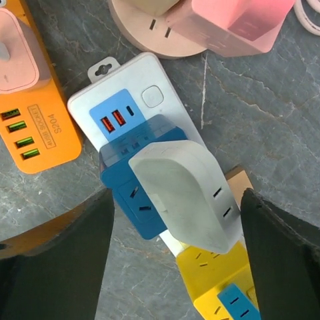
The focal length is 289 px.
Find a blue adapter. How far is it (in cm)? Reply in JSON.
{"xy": [133, 194], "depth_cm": 18.1}
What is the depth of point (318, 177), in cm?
33.5
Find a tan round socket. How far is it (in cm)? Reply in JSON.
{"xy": [152, 33], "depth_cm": 21.4}
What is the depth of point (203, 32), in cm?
19.2
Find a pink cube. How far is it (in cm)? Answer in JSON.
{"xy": [238, 23], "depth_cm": 14.4}
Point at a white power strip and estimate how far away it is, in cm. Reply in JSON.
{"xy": [133, 80], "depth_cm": 21.9}
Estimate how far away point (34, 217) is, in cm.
25.7
